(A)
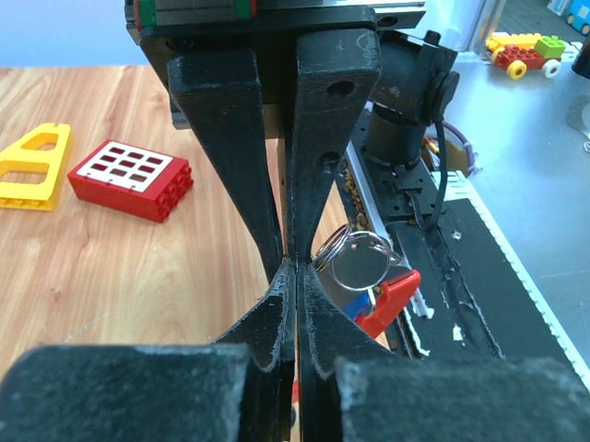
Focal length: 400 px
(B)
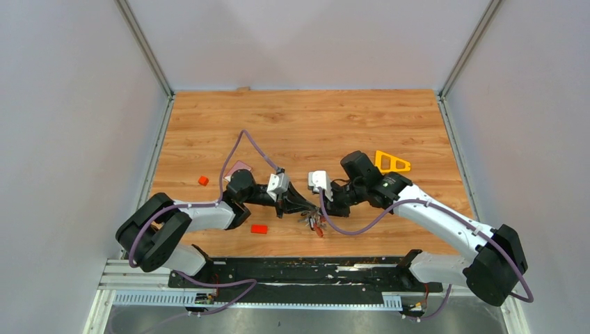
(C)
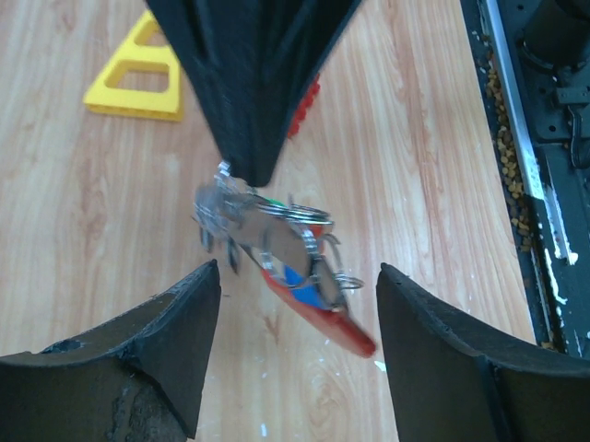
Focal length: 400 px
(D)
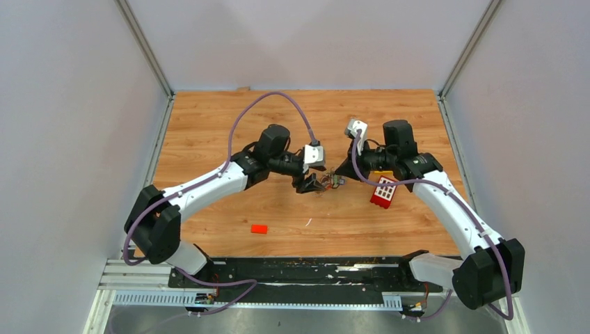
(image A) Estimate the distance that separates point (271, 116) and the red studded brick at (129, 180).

approximately 283 mm

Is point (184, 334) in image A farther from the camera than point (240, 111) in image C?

yes

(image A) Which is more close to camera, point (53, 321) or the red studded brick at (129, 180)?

point (53, 321)

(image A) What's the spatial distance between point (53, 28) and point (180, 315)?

approximately 539 mm

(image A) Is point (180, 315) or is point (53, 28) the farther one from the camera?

point (53, 28)

